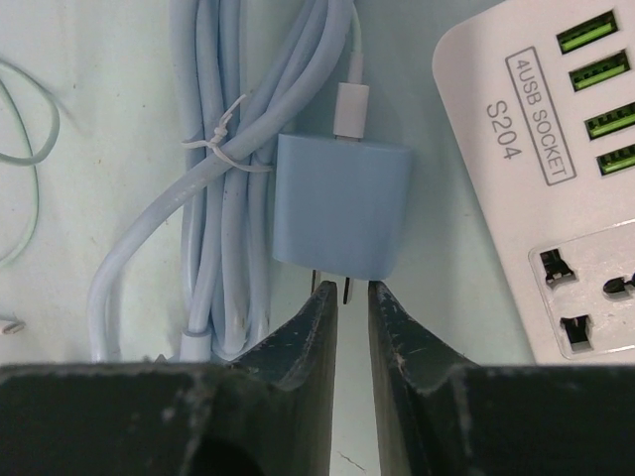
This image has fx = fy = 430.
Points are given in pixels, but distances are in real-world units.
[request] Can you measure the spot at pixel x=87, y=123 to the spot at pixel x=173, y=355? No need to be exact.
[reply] ~111 mm
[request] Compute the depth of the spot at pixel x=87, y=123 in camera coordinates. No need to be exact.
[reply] ~194 mm
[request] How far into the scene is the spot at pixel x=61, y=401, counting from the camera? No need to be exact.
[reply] ~35 mm
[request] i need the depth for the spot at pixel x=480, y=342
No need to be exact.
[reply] ~149 mm
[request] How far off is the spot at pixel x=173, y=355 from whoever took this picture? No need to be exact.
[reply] ~207 mm
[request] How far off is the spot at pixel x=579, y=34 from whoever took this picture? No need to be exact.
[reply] ~94 mm
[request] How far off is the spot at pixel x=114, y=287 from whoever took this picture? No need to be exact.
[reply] ~211 mm
